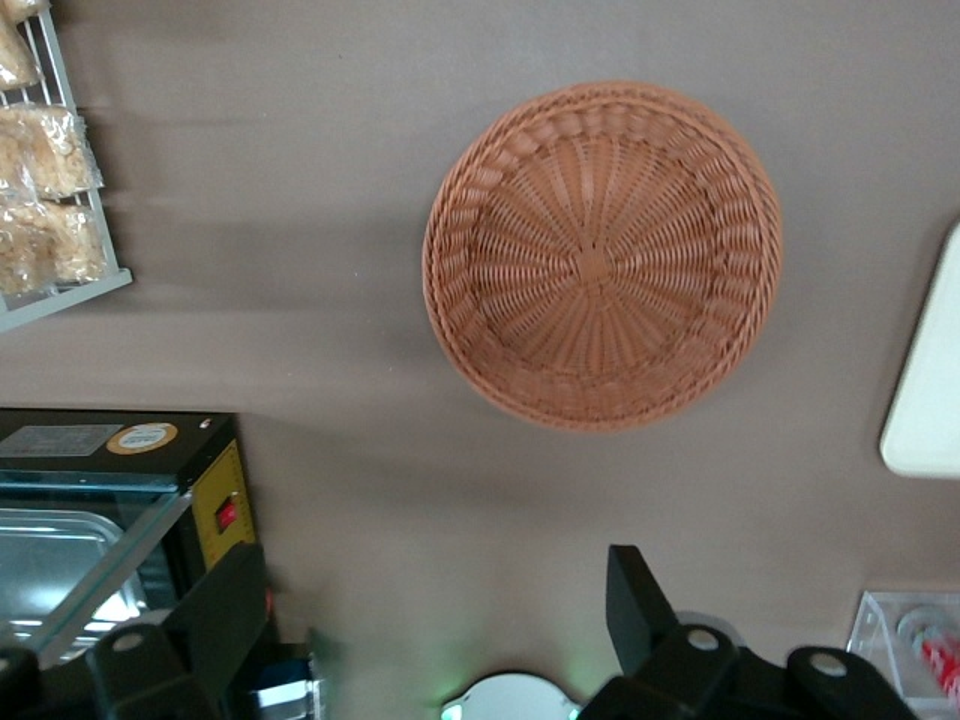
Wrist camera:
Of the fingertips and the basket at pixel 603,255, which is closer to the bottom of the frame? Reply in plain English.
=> The fingertips are nearer the bottom of the frame than the basket at pixel 603,255.
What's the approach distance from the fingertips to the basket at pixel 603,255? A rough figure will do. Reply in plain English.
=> 37 centimeters or so.
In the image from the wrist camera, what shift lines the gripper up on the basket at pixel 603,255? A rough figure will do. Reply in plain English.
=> 12 centimeters to the right and 9 centimeters up.
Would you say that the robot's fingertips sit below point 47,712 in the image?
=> No.
